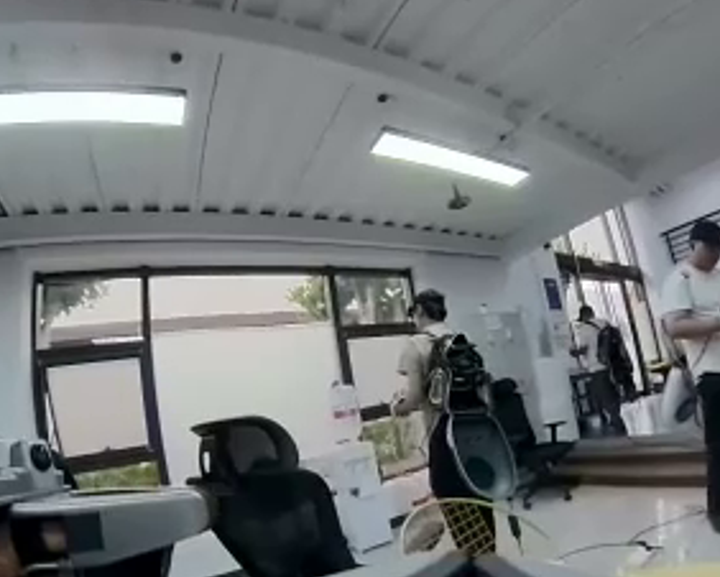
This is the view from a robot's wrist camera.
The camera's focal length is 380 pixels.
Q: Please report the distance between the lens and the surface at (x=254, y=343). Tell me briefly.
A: The camera is separated from the surface at (x=254, y=343) by 3.76 m.
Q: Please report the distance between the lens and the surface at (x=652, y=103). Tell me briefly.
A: The camera is separated from the surface at (x=652, y=103) by 2.45 m.
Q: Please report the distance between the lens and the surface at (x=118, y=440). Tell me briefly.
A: The camera is separated from the surface at (x=118, y=440) by 3.06 m.
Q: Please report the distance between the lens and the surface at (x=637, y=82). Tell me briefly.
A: The camera is separated from the surface at (x=637, y=82) by 2.28 m.
